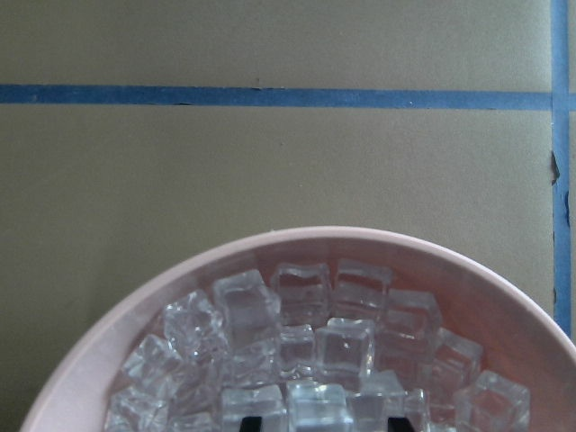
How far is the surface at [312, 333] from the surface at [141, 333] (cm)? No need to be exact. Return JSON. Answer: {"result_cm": 7}
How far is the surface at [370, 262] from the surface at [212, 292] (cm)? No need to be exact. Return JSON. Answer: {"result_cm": 7}
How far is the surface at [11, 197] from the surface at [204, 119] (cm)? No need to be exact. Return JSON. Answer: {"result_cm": 11}
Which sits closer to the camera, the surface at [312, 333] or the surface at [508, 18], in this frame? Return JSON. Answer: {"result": "surface at [312, 333]"}
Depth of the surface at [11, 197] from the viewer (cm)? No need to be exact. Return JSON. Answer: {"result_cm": 22}
